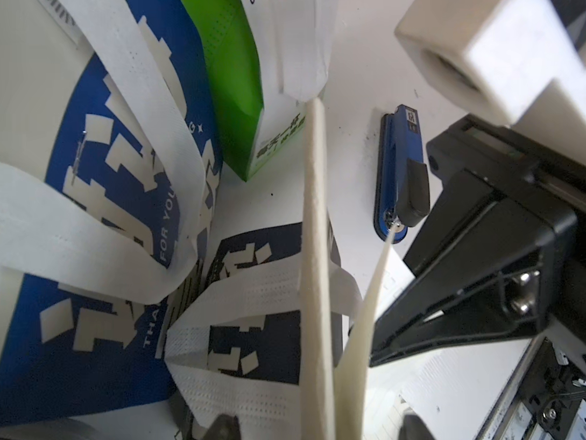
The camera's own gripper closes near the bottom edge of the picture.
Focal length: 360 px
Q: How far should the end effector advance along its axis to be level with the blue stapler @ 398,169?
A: About 0.323 m
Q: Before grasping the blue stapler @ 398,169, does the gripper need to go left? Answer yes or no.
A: No
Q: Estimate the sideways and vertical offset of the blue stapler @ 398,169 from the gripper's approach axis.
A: 0.086 m to the right, 0.037 m down
